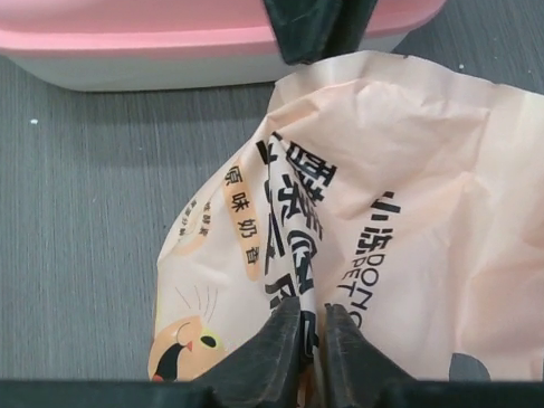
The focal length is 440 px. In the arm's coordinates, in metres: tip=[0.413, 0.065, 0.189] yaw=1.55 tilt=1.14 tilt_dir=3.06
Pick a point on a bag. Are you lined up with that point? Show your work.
Bag: at (409, 192)
Where the gripper would land if it went straight down: (311, 312)
Gap right in the picture ≈ 0.039 m
Gap up in the picture ≈ 0.050 m
Picture right, in the arm's axes = (cos(yaw), sin(yaw)) = (cos(1.55), sin(1.55)) = (0.021, 1.000)
Picture up, in the arm's axes = (-sin(yaw), cos(yaw)) = (-1.000, 0.021)
Move = gap right × picture right + gap up × picture up = 0.039 × (0.021, 1.000) + 0.050 × (-1.000, 0.021) = (-0.049, 0.040) m
New position = tip + move = (0.413, 0.065) + (-0.049, 0.040) = (0.364, 0.105) m
Distance to move = √((-0.049)² + 0.040²) = 0.063 m
Lined up (within 0.02 m)? 0.063 ≥ 0.02, so no
